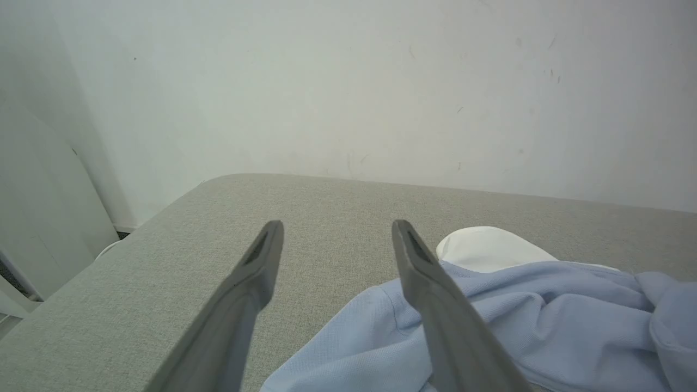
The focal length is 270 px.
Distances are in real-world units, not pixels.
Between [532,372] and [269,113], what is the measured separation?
2.125 ft

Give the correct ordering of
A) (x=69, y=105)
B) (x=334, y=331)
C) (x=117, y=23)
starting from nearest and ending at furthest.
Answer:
(x=334, y=331) < (x=117, y=23) < (x=69, y=105)

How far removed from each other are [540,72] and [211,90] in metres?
0.726

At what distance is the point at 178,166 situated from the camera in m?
0.766

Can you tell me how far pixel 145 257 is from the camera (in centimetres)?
32.2

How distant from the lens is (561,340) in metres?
0.184

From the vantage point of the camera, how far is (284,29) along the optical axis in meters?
0.559

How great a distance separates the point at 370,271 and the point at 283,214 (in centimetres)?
16.5

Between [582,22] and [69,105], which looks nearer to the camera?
[582,22]

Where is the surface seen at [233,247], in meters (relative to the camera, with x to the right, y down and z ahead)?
(-0.136, 0.070, 0.325)

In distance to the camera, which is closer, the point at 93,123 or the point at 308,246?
the point at 308,246

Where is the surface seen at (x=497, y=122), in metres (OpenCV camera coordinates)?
(0.332, -0.148, 0.581)

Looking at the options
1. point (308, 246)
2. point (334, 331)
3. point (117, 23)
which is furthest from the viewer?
point (117, 23)

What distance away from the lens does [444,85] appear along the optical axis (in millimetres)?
563

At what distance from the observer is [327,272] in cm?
28.3

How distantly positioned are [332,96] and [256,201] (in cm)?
31.3

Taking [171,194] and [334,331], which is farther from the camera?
[171,194]

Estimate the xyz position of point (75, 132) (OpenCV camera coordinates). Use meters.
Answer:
(-0.797, -0.171, 0.758)

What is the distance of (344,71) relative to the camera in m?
0.579

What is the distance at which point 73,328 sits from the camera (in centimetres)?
23.9

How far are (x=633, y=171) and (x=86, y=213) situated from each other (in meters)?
1.461

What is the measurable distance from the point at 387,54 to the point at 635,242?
0.511 metres

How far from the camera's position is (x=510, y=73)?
53.2cm
